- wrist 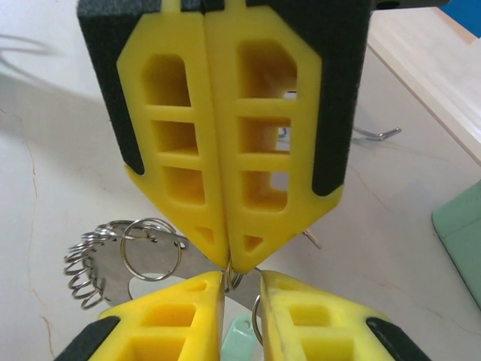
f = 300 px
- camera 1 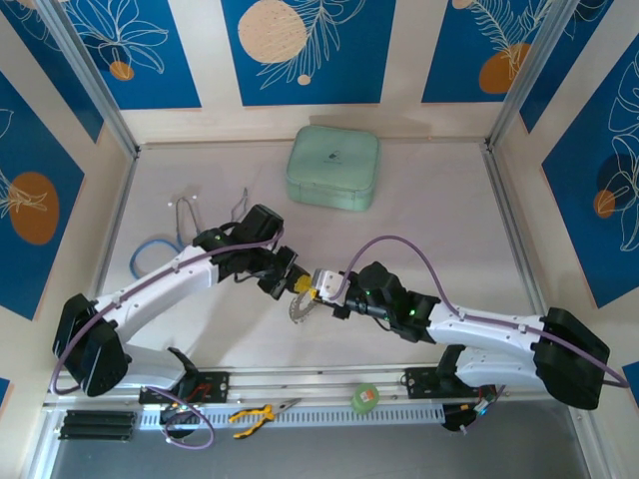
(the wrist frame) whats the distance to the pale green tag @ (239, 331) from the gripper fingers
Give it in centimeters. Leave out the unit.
15.1
